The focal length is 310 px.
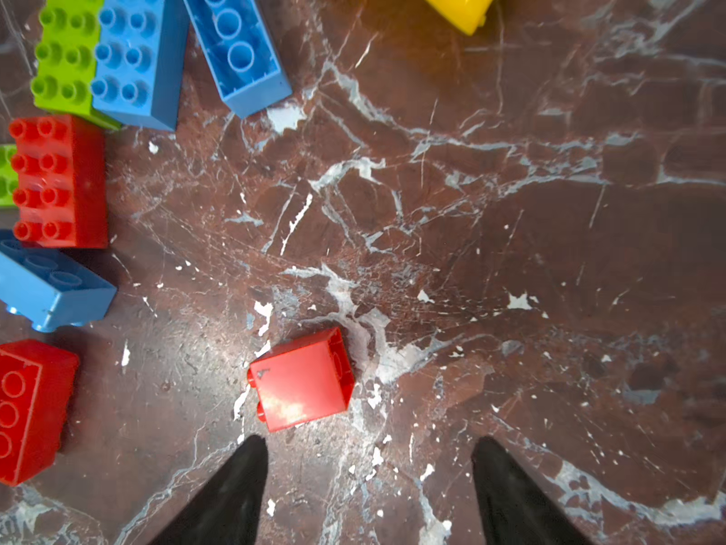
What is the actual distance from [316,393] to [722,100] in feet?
0.786

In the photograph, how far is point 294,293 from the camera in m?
0.172

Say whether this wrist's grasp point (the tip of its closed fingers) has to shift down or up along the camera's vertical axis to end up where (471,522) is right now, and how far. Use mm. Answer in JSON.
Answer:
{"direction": "down", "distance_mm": 77}

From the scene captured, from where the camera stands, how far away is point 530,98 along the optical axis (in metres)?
0.158

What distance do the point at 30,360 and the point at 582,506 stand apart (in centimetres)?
30.0

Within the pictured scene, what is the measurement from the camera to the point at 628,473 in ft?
0.521

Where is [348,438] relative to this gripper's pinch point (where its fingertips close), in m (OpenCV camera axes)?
(-0.010, 0.035, 0.077)

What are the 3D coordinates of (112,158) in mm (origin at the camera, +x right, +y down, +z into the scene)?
(-146, -62, 180)

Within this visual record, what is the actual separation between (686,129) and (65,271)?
13.14 inches

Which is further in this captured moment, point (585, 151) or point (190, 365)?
point (190, 365)

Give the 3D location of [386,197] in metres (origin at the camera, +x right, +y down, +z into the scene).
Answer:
(0.013, -0.038, 0.166)

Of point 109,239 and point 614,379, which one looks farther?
point 109,239

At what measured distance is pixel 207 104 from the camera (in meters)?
0.174

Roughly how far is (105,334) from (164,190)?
8.7 centimetres

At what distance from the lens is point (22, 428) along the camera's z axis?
16.6cm

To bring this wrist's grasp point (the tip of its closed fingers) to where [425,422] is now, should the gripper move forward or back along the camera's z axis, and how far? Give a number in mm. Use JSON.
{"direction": "forward", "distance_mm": 72}

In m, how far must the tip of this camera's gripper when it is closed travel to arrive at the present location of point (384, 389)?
0.075

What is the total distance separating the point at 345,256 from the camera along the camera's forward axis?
0.554ft

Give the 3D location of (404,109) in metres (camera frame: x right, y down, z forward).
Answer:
(0.023, -0.081, 0.164)

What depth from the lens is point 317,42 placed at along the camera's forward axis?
167 mm

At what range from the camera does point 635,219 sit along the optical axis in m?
0.155

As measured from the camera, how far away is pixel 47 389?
16.7 cm

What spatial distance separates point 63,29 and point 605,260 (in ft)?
0.989

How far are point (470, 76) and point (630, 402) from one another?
0.180 meters
